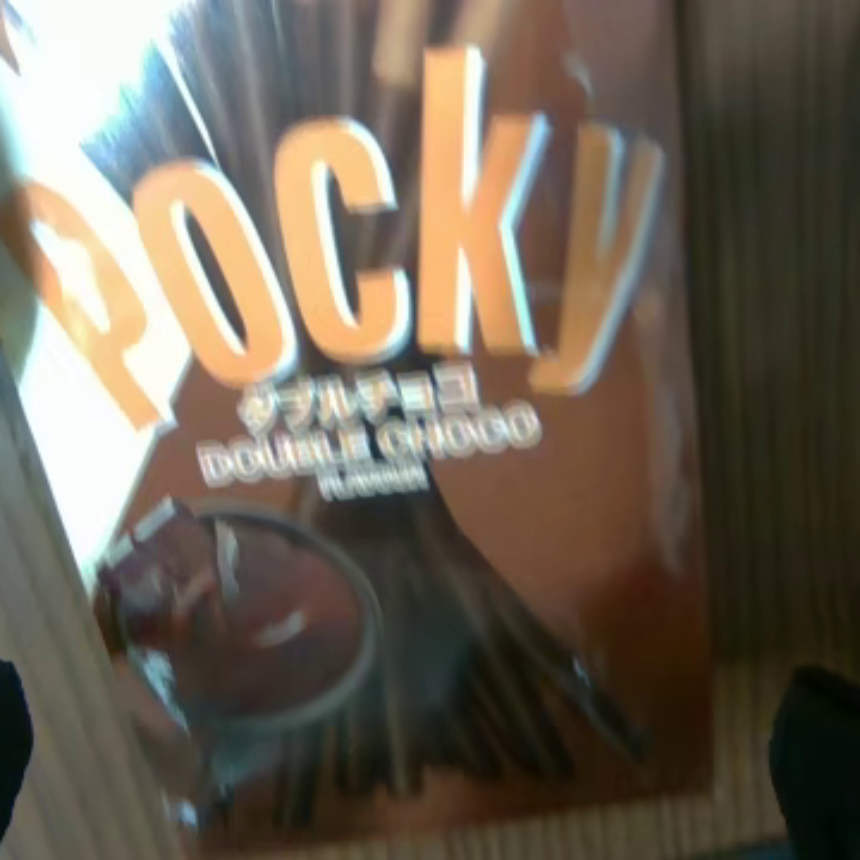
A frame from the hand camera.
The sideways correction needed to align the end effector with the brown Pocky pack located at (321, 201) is 5 mm to the left.
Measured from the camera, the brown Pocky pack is 69 mm away.
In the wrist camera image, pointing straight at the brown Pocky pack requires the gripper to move up.
